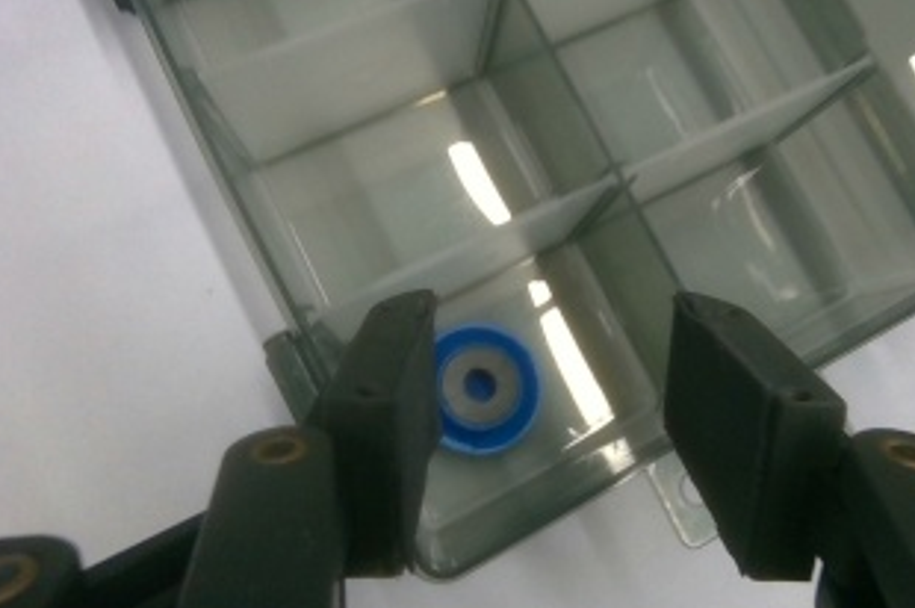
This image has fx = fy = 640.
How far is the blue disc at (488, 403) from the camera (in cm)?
14.1
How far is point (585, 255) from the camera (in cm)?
15.6
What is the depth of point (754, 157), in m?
0.170
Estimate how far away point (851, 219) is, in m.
0.170
